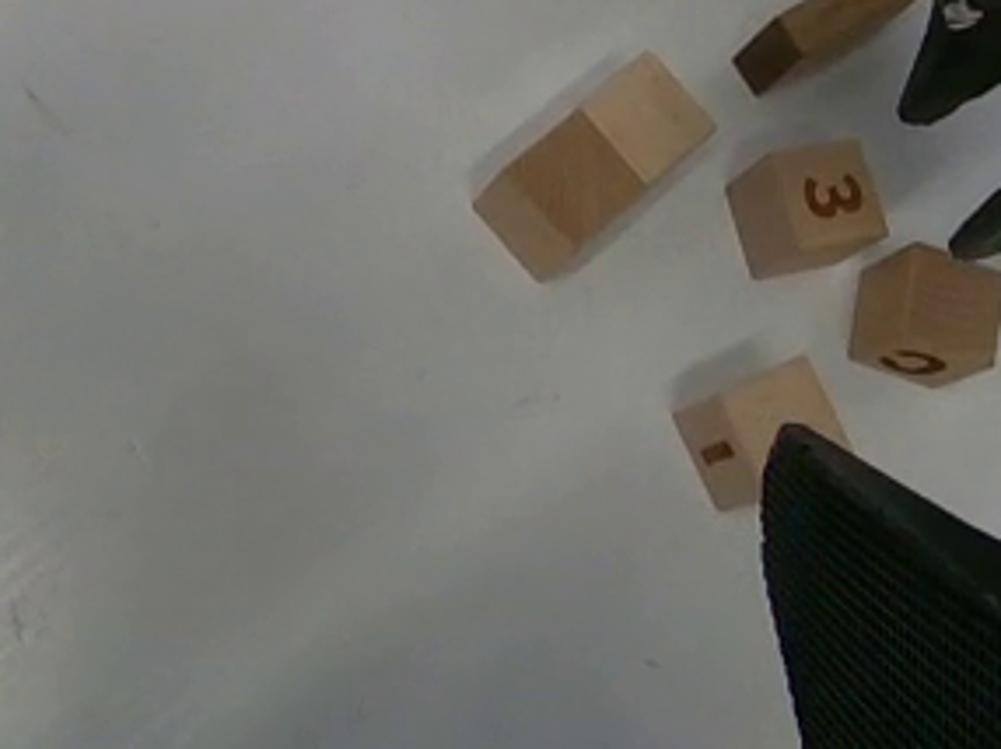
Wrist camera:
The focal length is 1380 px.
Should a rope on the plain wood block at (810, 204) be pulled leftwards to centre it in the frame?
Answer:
yes
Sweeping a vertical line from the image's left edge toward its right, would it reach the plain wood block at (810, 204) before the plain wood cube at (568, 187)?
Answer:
no
